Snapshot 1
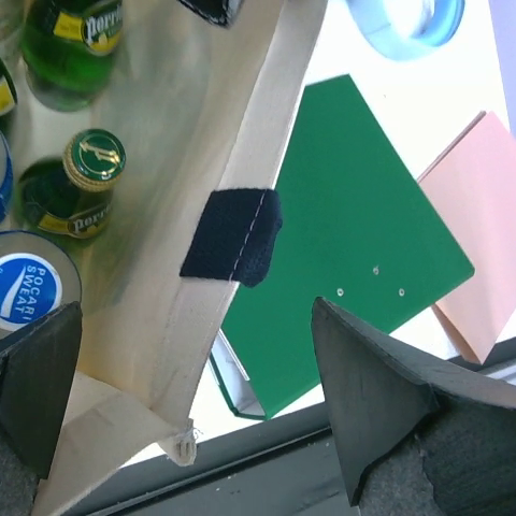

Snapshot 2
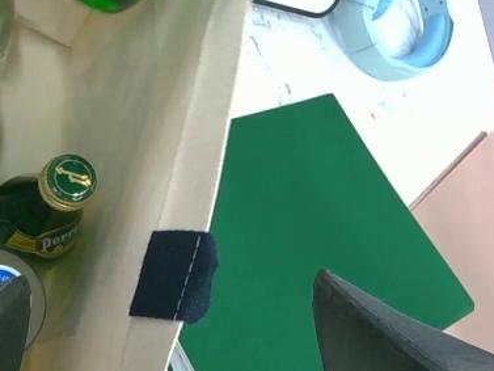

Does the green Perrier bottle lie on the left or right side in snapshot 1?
Left

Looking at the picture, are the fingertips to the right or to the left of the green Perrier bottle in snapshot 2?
Right

